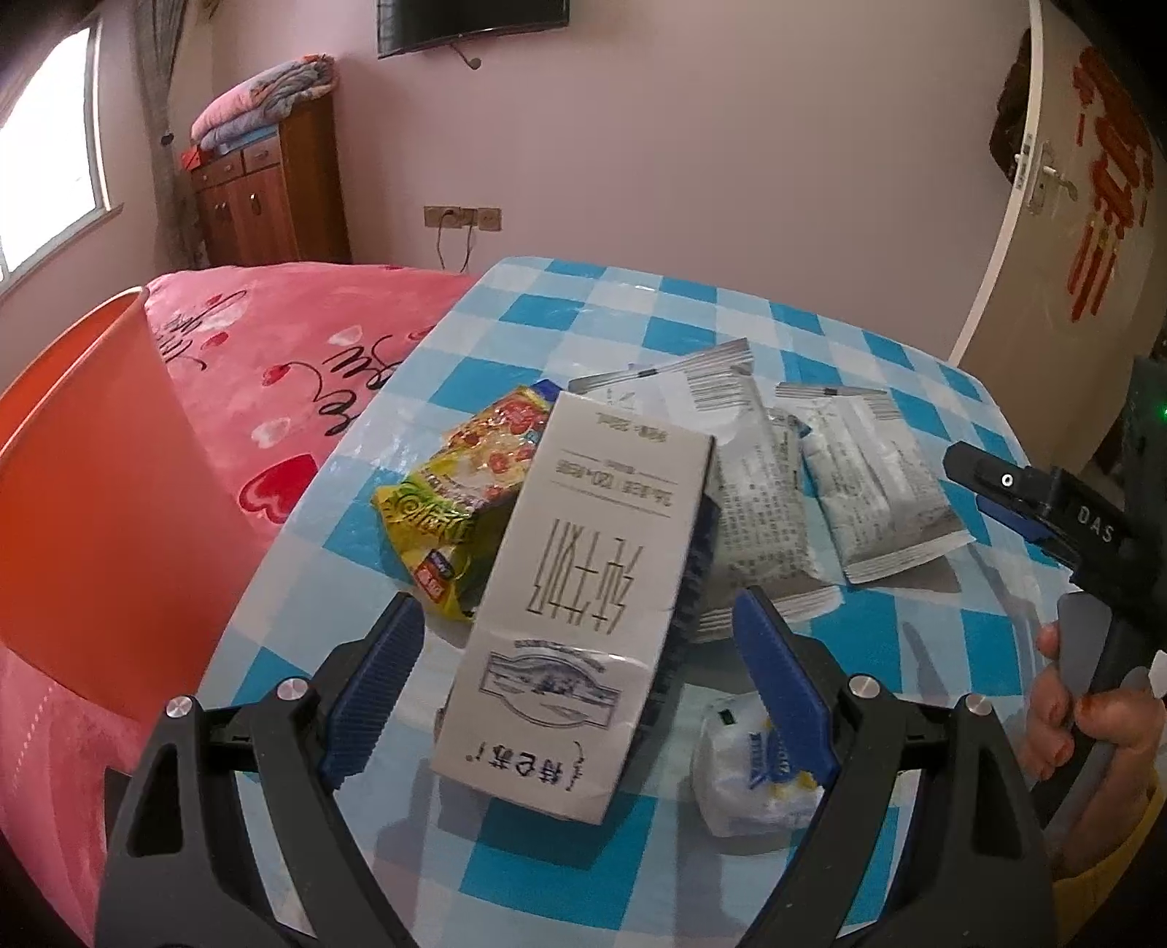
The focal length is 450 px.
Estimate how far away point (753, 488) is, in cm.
16.6
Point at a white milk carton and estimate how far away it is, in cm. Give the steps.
Position in the image: (583, 605)
Edge pixels: (490, 575), (683, 646)
Size in the image = √((683 − 490)² + (646 − 575)²) = 206 px
Real size ≈ 6.0 cm
Distance from the camera = focal length × real size / size in the image = 450 × 6.0 / 206 = 13.1 cm
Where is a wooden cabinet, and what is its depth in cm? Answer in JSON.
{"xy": [269, 196], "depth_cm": 123.6}
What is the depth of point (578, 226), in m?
1.345
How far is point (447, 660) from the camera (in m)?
0.159
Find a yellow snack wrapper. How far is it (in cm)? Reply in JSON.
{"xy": [459, 502], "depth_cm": 17.0}
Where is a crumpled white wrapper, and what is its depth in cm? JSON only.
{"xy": [751, 765], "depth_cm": 11.7}
